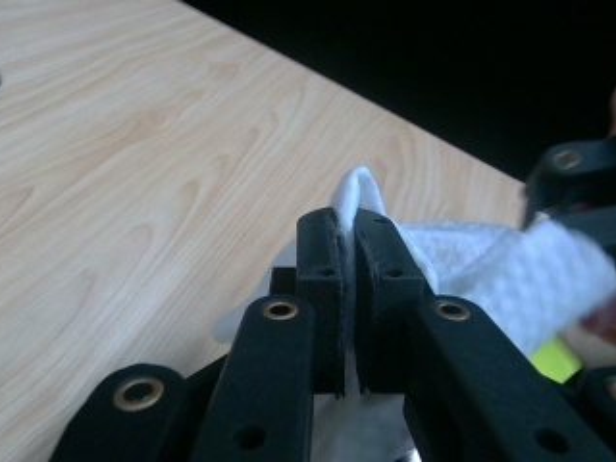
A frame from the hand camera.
**Question:** Let me know the depth of point (x=424, y=345).
1. 6.7 cm 2. 3.4 cm 3. 4.7 cm 4. 9.4 cm
**Answer:** 1

**Question:** Point (x=274, y=428) or point (x=106, y=43): which one is farther away from the camera?
1. point (x=274, y=428) 2. point (x=106, y=43)
**Answer:** 2

**Question:** How far is point (x=201, y=247) from where the picture was taken?
1. 23.8 cm 2. 10.8 cm
**Answer:** 1

**Question:** camera to point (x=335, y=235) distance pls
1. 18.8 cm 2. 9.6 cm
**Answer:** 2

**Question:** What distance is point (x=378, y=260) from the camera at?
1. 3.9 cm 2. 1.8 cm 3. 8.3 cm
**Answer:** 3

**Question:** How far is point (x=120, y=332) from me, looking through this camera?
1. 11.2 cm 2. 19.2 cm 3. 32.8 cm
**Answer:** 2

**Question:** Between point (x=335, y=235) and point (x=424, y=345), what's the distance?
1. 3.6 cm 2. 1.7 cm
**Answer:** 1

**Question:** how far is it point (x=120, y=332) to point (x=106, y=43)
1. 40.3 cm 2. 26.8 cm
**Answer:** 2

